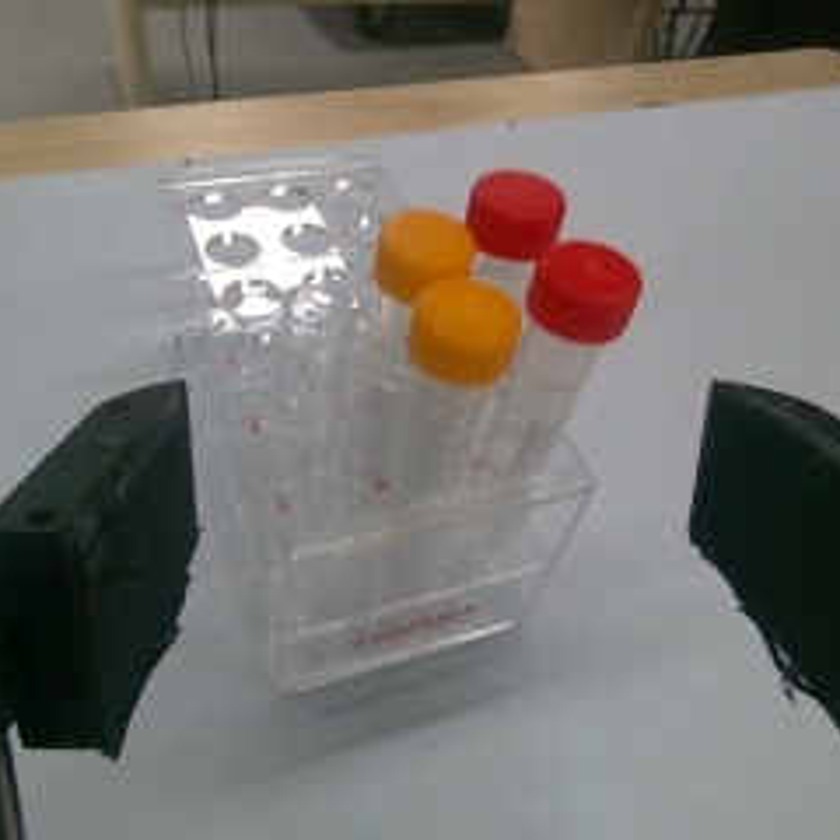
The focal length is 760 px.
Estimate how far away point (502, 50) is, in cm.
225.3
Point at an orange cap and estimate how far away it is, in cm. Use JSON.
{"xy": [467, 320], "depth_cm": 14.7}
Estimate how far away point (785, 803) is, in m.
0.206
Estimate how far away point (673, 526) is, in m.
0.267
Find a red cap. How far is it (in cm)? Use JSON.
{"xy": [586, 281], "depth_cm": 14.6}
